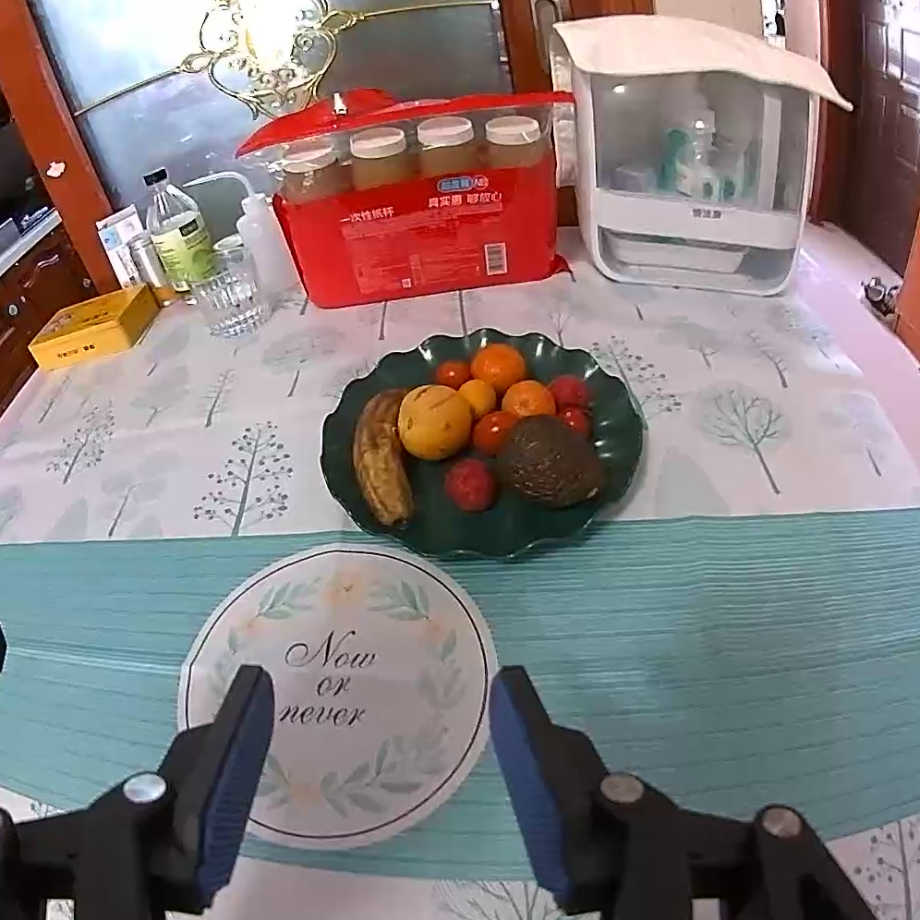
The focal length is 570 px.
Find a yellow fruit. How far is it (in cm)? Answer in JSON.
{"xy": [432, 411], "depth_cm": 37.9}
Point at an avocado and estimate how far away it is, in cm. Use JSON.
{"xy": [545, 461], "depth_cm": 33.9}
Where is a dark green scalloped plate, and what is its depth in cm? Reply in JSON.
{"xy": [514, 524], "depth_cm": 36.7}
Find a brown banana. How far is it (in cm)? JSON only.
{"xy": [376, 441], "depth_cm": 39.4}
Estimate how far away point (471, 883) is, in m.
0.246
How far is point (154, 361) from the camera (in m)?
0.622
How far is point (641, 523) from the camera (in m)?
0.356
